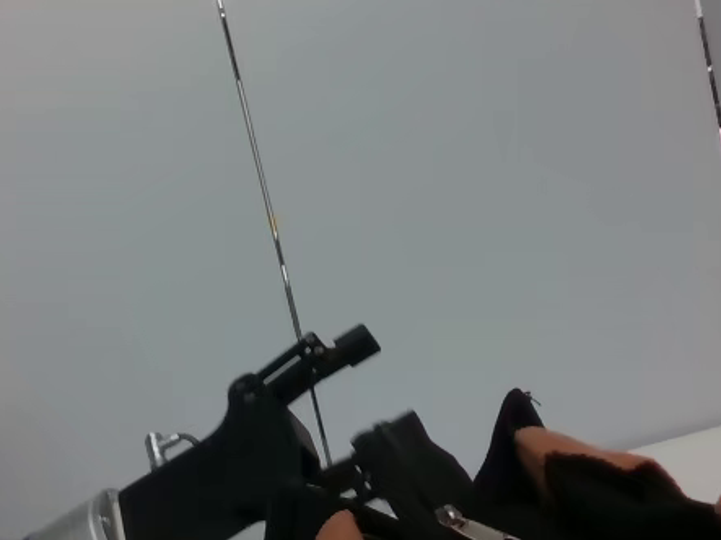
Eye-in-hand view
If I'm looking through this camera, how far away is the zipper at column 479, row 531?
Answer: 35.4cm
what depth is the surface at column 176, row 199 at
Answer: 81.6cm
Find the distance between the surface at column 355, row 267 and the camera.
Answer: 84.0cm
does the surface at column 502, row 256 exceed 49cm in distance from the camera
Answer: yes
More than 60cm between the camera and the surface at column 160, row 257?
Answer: yes
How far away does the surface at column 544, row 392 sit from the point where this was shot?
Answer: 86.6cm
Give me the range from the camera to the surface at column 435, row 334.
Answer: 85.2cm
